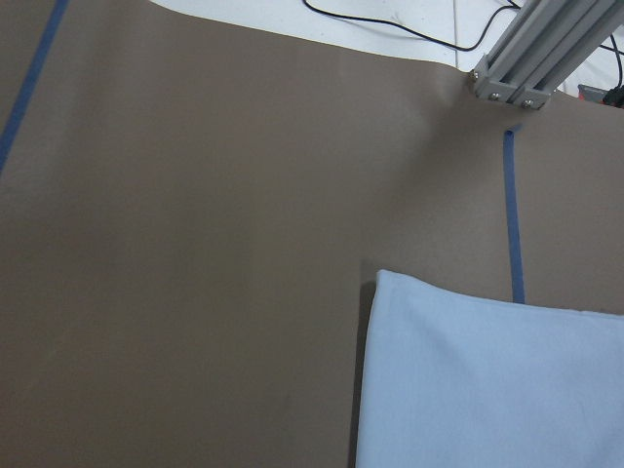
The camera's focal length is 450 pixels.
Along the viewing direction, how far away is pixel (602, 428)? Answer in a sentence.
The camera is 13.0 in from pixel (602, 428).

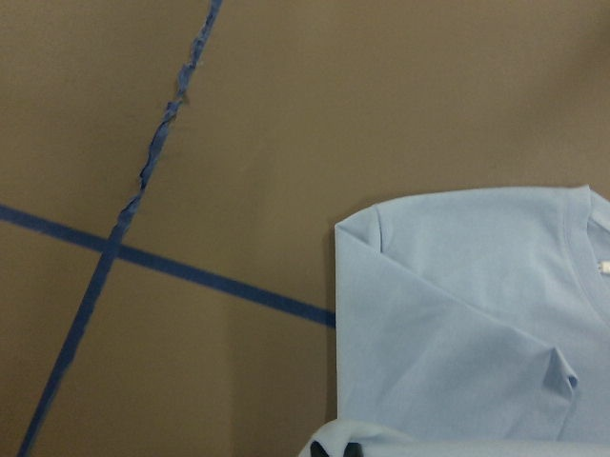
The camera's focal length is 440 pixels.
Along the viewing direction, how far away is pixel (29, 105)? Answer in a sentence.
The camera is 12.7 in from pixel (29, 105).

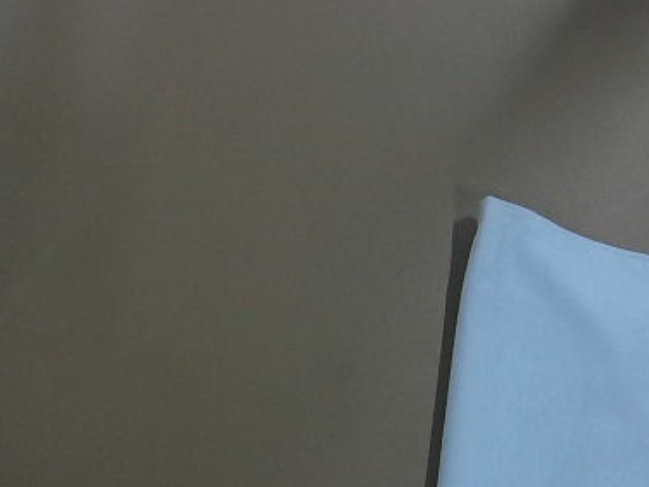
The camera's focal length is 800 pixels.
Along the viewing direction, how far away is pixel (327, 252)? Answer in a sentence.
The camera is 15.4 in from pixel (327, 252).

